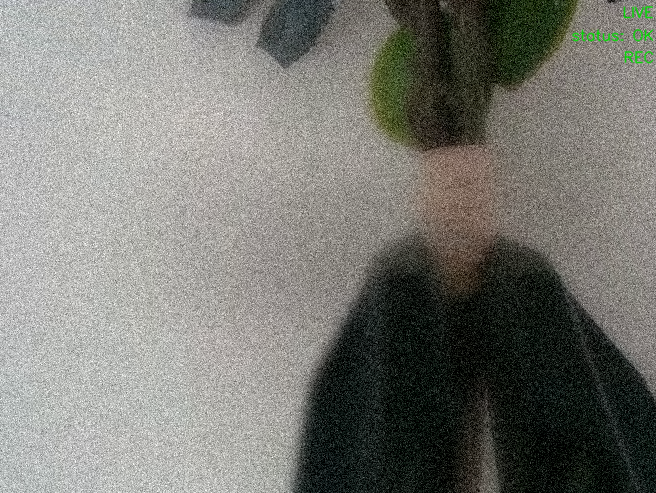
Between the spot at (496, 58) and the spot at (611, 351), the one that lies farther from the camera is the spot at (496, 58).
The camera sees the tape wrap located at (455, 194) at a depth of nine centimetres.
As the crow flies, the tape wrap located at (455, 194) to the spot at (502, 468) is four centimetres.
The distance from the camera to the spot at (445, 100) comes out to nine centimetres.
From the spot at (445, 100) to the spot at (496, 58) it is one centimetre.
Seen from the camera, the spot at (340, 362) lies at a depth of seven centimetres.
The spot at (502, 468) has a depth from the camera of seven centimetres.
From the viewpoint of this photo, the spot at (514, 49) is nine centimetres away.
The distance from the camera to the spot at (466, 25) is nine centimetres.
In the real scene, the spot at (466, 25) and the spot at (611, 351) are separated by five centimetres, point to point.
